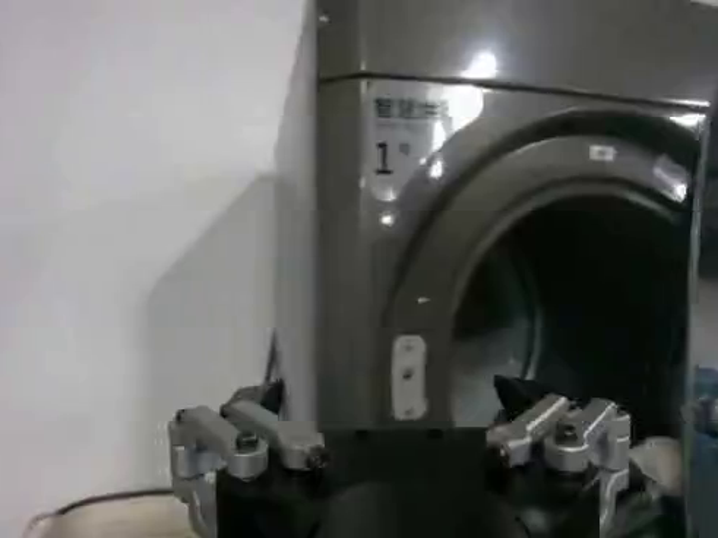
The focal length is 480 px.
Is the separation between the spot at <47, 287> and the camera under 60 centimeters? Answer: no
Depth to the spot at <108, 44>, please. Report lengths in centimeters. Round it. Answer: 118 centimeters
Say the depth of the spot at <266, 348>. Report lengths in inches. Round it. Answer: 48 inches
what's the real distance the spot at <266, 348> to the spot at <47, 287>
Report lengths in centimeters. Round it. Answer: 52 centimeters
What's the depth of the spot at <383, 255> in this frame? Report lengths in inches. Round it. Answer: 19 inches
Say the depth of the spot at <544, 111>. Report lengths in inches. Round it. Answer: 20 inches
